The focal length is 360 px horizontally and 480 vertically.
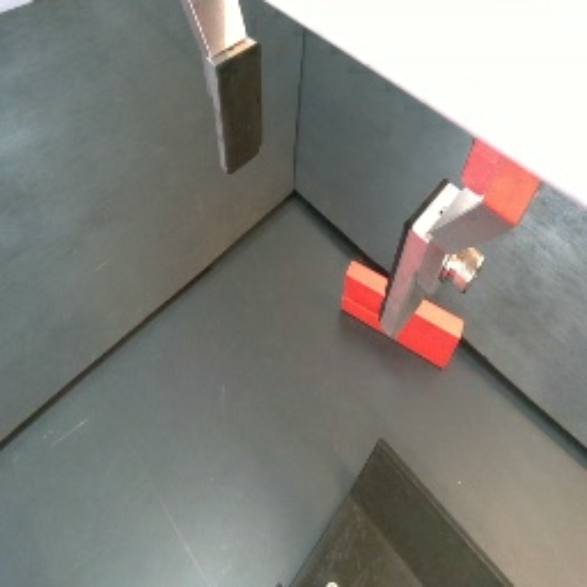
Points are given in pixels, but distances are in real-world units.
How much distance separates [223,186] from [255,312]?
0.339ft

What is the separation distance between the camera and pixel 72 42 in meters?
0.291

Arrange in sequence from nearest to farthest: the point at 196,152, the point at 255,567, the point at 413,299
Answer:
the point at 413,299 → the point at 255,567 → the point at 196,152

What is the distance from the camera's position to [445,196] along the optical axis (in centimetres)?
11.2

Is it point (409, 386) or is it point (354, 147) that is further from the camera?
point (354, 147)

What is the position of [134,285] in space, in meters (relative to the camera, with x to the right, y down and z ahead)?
(-0.138, -0.007, 0.323)

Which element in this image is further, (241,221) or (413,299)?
(241,221)

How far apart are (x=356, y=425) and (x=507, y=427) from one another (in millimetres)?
124

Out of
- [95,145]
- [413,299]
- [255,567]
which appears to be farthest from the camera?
[95,145]

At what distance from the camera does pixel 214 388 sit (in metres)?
0.307

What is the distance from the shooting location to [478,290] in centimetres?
31.3

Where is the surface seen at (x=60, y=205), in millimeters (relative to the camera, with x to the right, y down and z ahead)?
(-185, -56, 291)

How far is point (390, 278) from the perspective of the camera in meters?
0.121

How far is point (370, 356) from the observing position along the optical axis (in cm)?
32.2

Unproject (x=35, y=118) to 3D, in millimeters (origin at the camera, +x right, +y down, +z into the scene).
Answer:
(-198, -105, 280)

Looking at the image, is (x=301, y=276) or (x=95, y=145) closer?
(x=95, y=145)

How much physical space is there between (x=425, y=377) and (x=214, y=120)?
0.270 m

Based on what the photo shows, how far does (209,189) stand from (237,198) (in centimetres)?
3.0

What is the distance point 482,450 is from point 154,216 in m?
0.317

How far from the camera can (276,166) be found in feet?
1.300

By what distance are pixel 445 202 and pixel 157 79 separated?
0.301 meters

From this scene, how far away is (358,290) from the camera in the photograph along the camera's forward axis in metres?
0.316

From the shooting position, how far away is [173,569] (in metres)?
0.244
